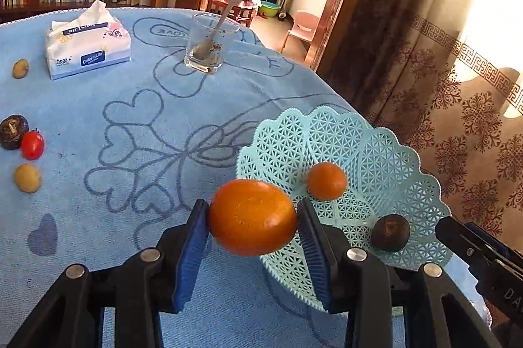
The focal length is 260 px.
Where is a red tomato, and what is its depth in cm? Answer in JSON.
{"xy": [32, 146], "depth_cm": 18.1}
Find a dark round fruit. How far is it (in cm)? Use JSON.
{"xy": [391, 228], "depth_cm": 21.0}
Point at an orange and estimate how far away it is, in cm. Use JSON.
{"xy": [252, 217], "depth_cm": 10.4}
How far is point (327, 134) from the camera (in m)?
0.277
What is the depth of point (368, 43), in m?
0.957
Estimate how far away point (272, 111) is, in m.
0.342
